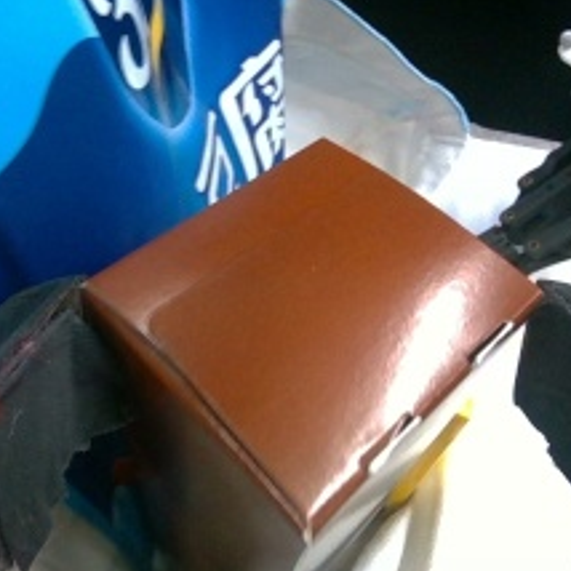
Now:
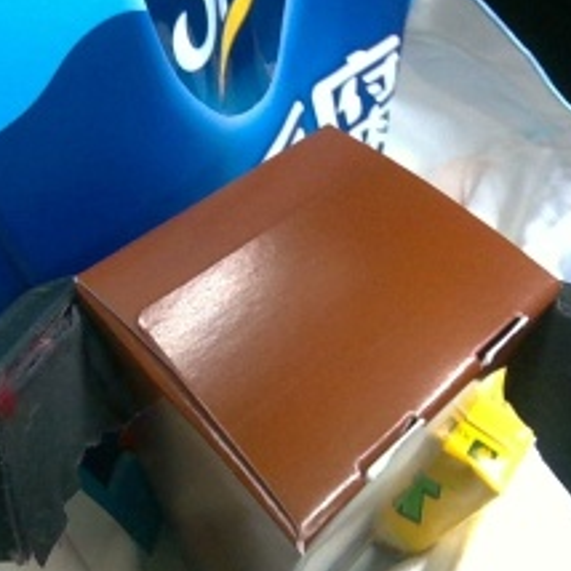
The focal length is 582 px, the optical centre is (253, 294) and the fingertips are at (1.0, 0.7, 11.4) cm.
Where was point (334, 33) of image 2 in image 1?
[228, 42]
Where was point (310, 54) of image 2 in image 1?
[213, 65]
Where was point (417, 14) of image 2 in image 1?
[285, 21]
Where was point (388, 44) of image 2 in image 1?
[272, 48]
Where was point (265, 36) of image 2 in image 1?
[176, 51]
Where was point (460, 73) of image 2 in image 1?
[324, 69]
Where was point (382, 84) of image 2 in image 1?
[274, 84]
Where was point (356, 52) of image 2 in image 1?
[248, 59]
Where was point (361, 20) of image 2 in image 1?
[248, 27]
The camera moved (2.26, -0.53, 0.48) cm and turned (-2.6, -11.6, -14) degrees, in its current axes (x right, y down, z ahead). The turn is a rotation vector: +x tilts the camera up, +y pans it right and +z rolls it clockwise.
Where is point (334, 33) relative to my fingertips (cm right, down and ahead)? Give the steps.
In image 1: (228, 42)
Lens distortion: small
Without the rotation = (228, 42) rotated by (2.6, 11.6, 14) degrees = (415, 20)
Parallax in x = 415 − 334 = 81 px
Pixels from centre = 415 − 253 = 162 px
Depth = (focal length × move right − pixels from centre × move ahead) ÷ parallax = (582 × 2.26 − 162 × 0.48) ÷ 81 = (1315.32 − 77.76) ÷ 81 = 1237.56 ÷ 81 = 15.3 cm
Right of the camera = (x − centre x) × depth ÷ focal length = (334 − 253) × 15.3 ÷ 582 = 2.1 cm
Down from the camera = (y − centre y) × depth ÷ focal length = (33 − 294) × 15.3 ÷ 582 = -6.9 cm
Offset = (right, down, depth) − fingertips = (2.1, -6.9, 15.3) − (1.0, 0.7, 11.4) = (1.1, -7.6, 3.9) cm
Between the fingers? no
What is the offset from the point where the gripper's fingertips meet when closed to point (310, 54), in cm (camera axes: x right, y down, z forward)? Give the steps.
In image 1: (213, 65)
Lens distortion: small
Without the rotation = (213, 65) rotated by (2.6, 11.6, 14) degrees = (393, 42)
Parallax in x = 393 − 310 = 83 px
Pixels from centre = 393 − 253 = 140 px
Depth = (focal length × move right − pixels from centre × move ahead) ÷ parallax = (582 × 2.26 − 140 × 0.48) ÷ 83 = (1315.32 − 67.2) ÷ 83 = 1248.12 ÷ 83 = 15.0 cm
Right of the camera = (x − centre x) × depth ÷ focal length = (310 − 253) × 15.0 ÷ 582 = 1.5 cm
Down from the camera = (y − centre y) × depth ÷ focal length = (54 − 294) × 15.0 ÷ 582 = -6.2 cm
Offset = (right, down, depth) − fingertips = (1.5, -6.2, 15.0) − (1.0, 0.7, 11.4) = (0.5, -6.9, 3.6) cm
Between the fingers? no
